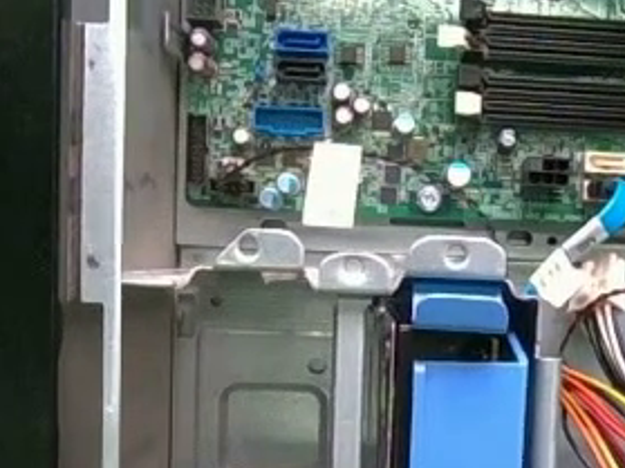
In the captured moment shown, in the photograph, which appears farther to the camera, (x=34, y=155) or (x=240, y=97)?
(x=240, y=97)

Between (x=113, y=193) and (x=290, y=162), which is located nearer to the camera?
(x=113, y=193)

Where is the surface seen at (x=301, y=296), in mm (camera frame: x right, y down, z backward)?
(-3, 22, -308)

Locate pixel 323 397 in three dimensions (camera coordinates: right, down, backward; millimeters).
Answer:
(4, 57, -310)

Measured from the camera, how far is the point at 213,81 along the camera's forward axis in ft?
0.983

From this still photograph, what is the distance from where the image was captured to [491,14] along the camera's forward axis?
0.950 feet

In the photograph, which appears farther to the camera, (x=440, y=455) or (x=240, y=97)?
(x=240, y=97)

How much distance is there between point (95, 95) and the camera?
15.1cm

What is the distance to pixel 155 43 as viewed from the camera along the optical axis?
27.5cm

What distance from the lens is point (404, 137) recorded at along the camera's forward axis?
0.967ft

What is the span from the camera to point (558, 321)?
29.6 cm

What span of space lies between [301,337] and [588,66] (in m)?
0.132

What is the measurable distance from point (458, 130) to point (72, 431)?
183 mm

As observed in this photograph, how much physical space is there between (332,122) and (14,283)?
0.163 m

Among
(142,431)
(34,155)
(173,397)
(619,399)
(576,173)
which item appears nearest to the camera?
(34,155)

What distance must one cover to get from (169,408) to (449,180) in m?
0.122

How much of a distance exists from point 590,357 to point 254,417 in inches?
4.67

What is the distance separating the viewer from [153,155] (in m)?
0.272

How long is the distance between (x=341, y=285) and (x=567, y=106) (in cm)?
16.2

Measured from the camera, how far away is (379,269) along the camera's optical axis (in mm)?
155

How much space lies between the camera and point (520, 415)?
0.506 ft

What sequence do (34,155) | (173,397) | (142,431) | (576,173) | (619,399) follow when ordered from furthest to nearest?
(173,397)
(576,173)
(142,431)
(619,399)
(34,155)

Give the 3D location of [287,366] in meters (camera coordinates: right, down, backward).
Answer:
(-0.008, 0.046, -0.309)
